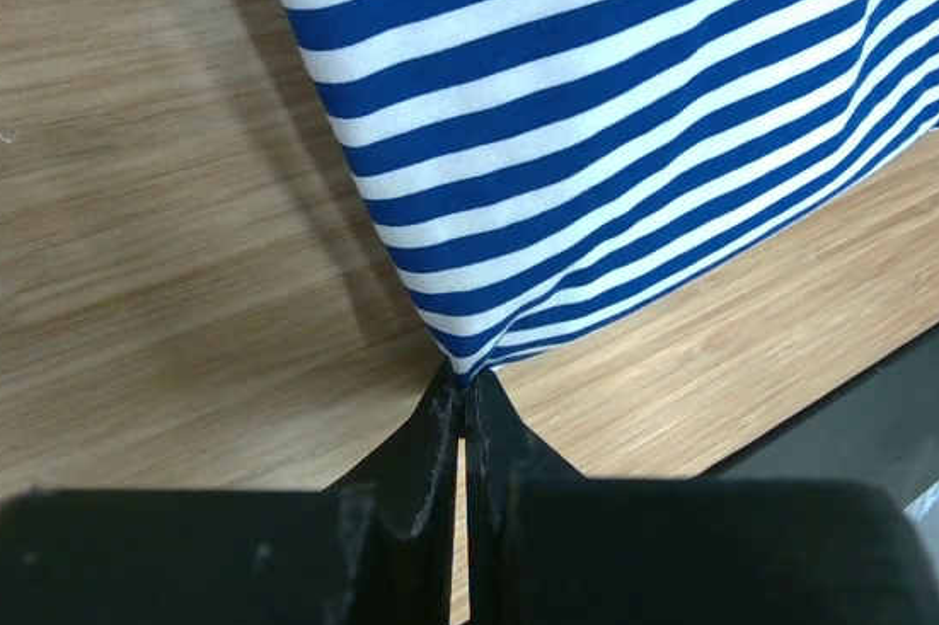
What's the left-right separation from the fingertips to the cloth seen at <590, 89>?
right by 1.0 in

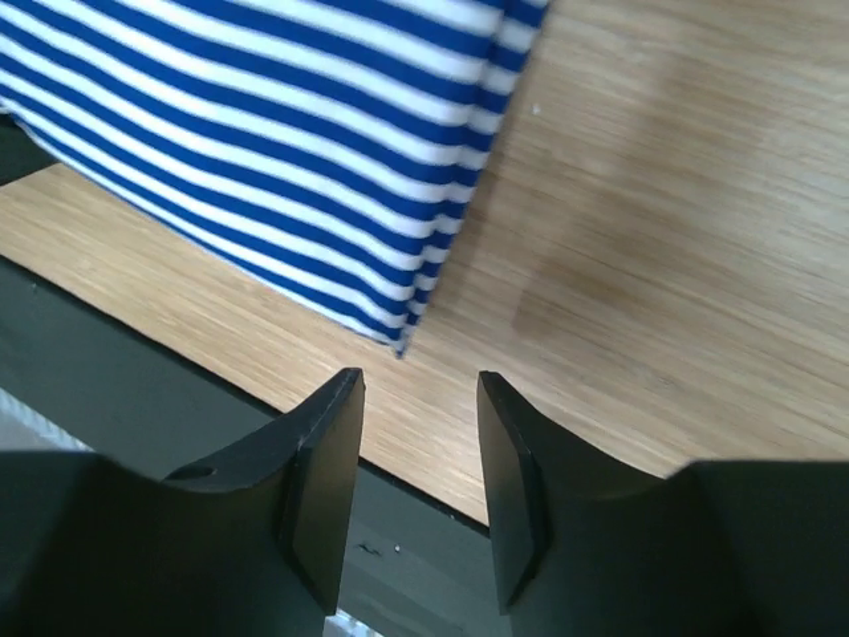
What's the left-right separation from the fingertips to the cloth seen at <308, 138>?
left by 1.1 in

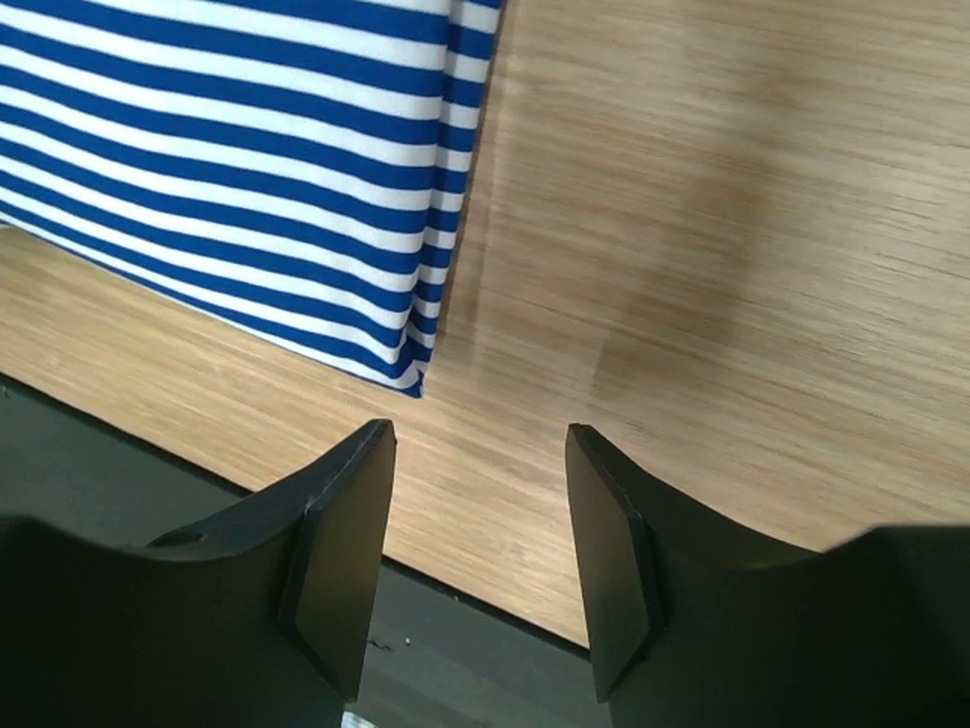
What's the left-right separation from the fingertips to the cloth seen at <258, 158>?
left by 2.1 in

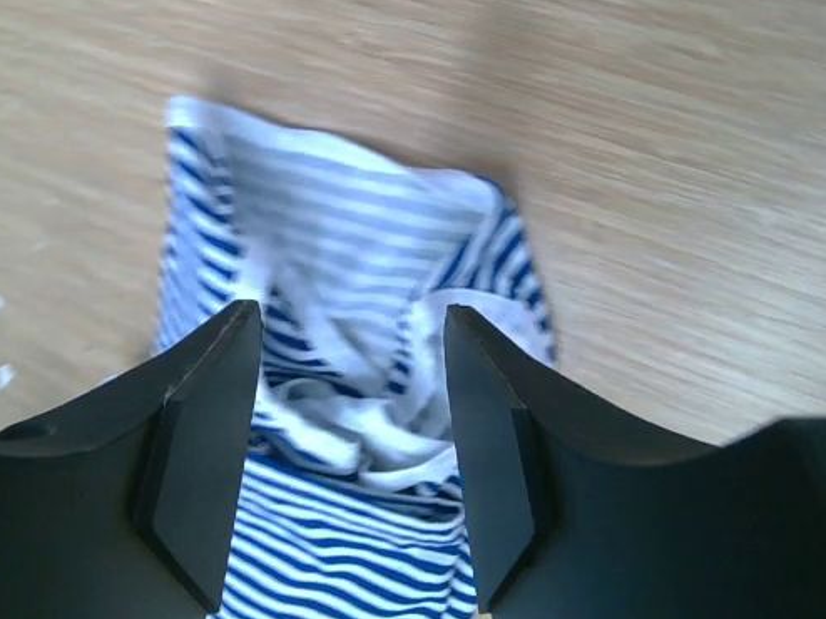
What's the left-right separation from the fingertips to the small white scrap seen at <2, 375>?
left by 8.0 in

